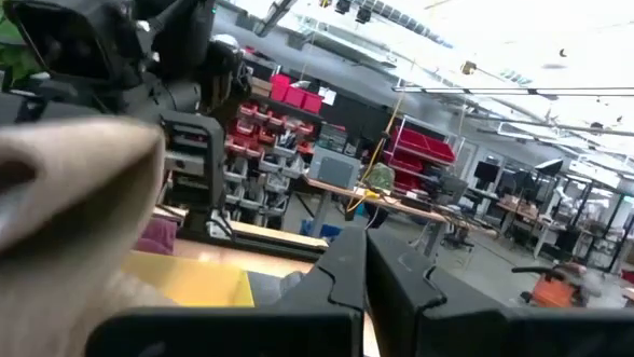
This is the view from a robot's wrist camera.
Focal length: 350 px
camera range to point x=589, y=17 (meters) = 3.2
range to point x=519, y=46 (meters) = 4.0
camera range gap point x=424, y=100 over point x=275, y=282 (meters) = 4.2
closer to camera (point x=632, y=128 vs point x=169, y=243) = point x=169, y=243
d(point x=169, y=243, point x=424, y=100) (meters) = 4.7
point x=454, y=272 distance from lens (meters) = 3.6
